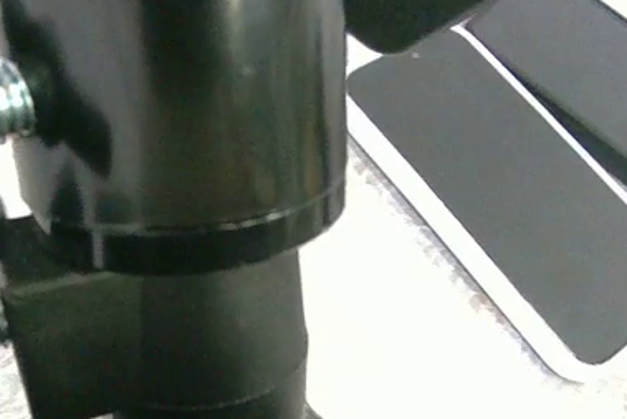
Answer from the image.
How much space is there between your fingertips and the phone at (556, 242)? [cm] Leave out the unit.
15.9
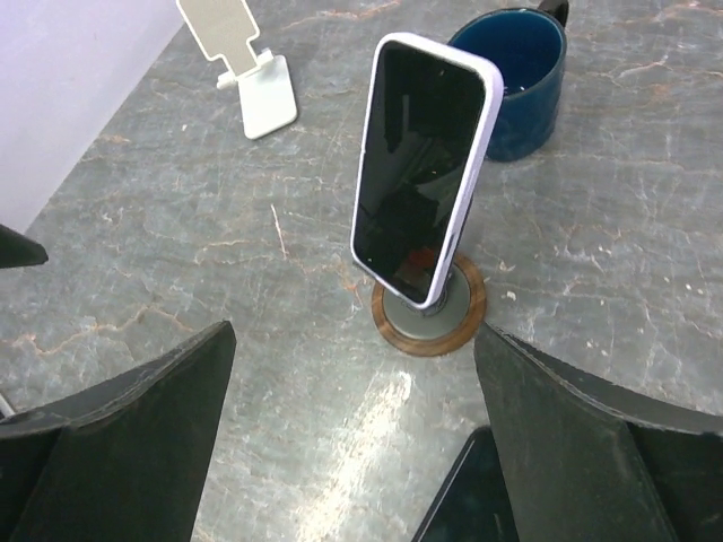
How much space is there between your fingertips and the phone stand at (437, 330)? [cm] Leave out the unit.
20.4
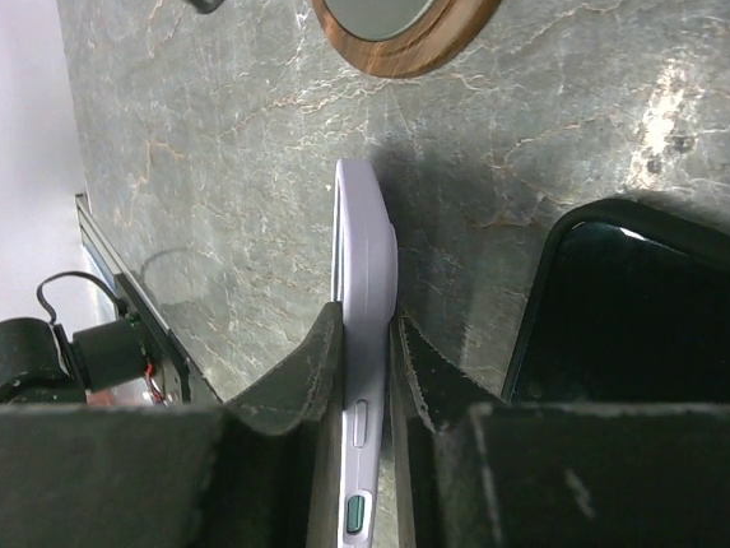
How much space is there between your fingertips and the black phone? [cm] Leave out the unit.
7.5
